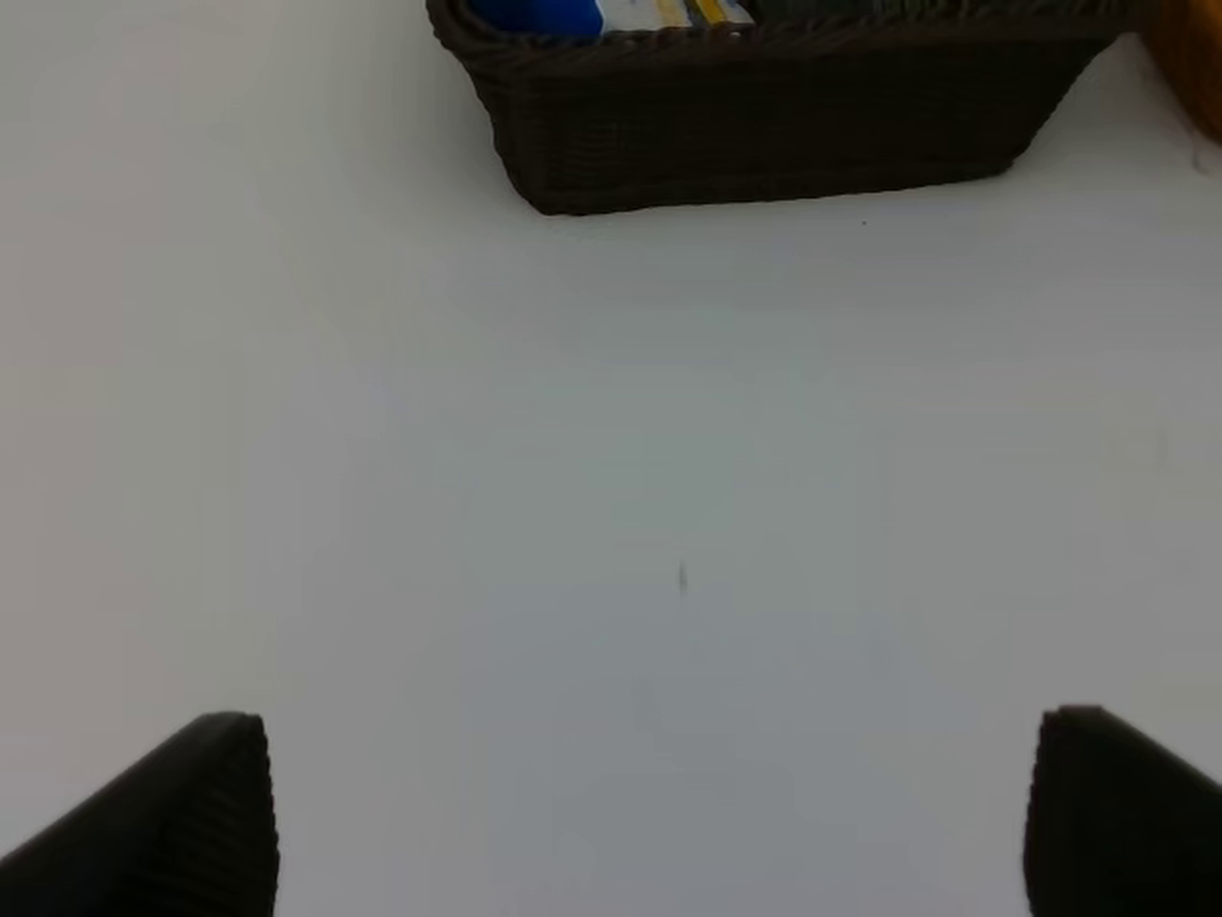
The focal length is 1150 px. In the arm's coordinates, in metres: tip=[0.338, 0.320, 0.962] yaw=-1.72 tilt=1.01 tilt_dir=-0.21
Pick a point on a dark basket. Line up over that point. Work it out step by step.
Dark basket: pixel (764, 125)
Where the gripper would land: below the image
Gap right in the image: about 0.077 m
Gap up in the image: about 0.344 m
Image right, in the arm's axes = (cos(yaw), sin(yaw)) = (cos(-1.72), sin(-1.72)) = (-0.149, -0.989)
Image up, in the arm's axes = (-sin(yaw), cos(yaw)) = (0.989, -0.149)
Move = gap right * image right + gap up * image up = 0.077 * (-0.149, -0.989) + 0.344 * (0.989, -0.149) = (0.329, -0.127) m
New position = tip + move = (0.338, 0.320) + (0.329, -0.127) = (0.667, 0.193) m
Distance to move = sqrt(0.329^2 + (-0.127)^2) = 0.353 m
Lined up before moving (within 0.02 m)? 0.353 >= 0.02, so no
